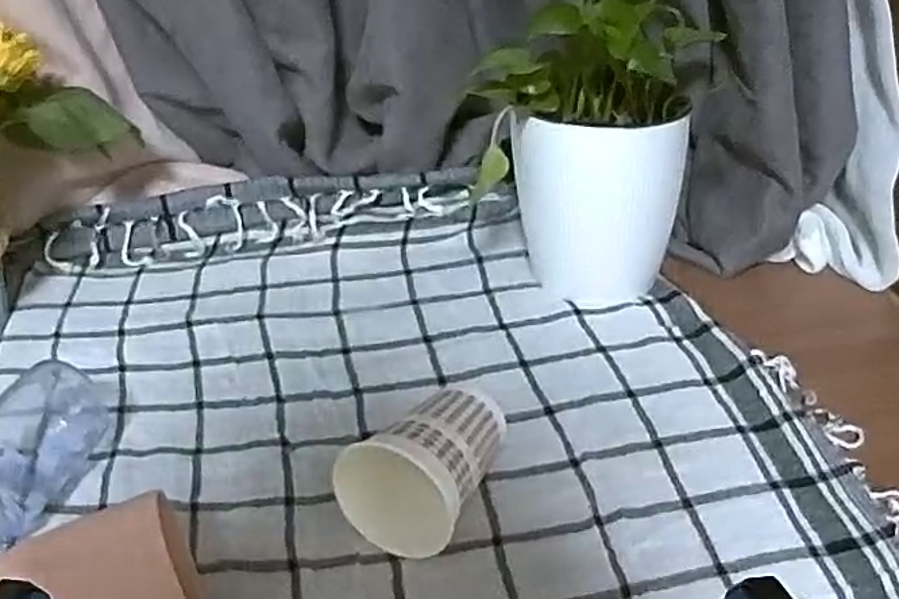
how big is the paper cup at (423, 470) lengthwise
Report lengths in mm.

104 millimetres

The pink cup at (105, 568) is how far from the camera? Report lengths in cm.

38.3 centimetres

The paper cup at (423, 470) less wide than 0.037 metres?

No

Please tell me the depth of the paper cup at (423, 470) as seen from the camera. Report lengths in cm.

42.6 centimetres

